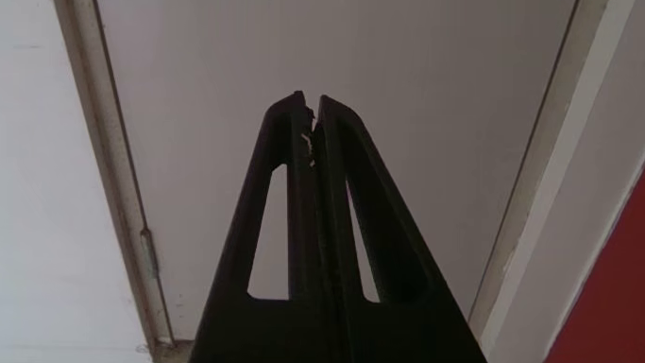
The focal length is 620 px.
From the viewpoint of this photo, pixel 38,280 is 86.8 cm away.
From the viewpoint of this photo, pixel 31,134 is 67.8 cm away.
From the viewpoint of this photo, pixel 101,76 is 66.1 cm away.
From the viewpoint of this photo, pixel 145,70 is 66.0 cm away.
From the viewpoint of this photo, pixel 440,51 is 66.7 cm away.
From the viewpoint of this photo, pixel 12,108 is 64.9 cm away.
